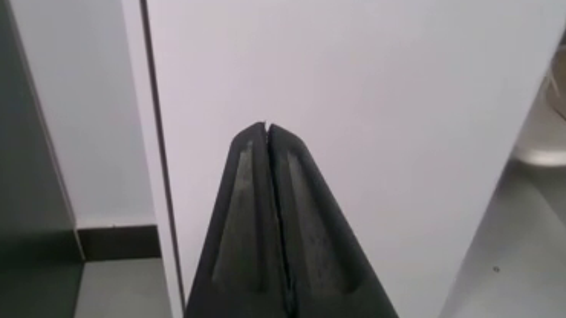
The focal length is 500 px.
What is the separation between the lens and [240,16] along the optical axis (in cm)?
29.6

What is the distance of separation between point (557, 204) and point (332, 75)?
0.564 meters

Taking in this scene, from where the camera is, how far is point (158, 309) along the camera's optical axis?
0.774 m

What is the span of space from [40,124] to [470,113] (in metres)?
0.536

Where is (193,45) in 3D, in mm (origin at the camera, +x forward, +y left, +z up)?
(302, 55, 69)

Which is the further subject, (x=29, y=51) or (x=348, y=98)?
(x=29, y=51)

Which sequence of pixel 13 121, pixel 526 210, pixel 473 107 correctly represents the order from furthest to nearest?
pixel 526 210, pixel 13 121, pixel 473 107

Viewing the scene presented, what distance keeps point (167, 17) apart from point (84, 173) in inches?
20.05

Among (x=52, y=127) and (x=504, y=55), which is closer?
(x=504, y=55)

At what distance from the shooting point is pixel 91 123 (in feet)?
2.216

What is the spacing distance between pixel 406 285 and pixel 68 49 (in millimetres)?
478

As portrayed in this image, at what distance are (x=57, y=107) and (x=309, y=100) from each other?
1.470ft

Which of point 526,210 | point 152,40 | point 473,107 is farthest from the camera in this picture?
point 526,210

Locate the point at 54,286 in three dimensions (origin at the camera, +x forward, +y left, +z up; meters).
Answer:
(0.674, 0.323, -0.181)

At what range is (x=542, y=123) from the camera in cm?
52.5

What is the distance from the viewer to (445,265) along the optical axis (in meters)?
0.490

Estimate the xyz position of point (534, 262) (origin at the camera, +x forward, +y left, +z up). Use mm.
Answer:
(697, -328, -136)

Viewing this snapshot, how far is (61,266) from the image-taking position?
70.9 cm

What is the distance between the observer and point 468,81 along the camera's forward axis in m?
0.356

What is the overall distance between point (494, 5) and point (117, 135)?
52.4 cm

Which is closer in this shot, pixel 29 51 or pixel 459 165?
pixel 459 165

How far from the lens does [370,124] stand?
36.6cm

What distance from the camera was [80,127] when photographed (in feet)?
2.220
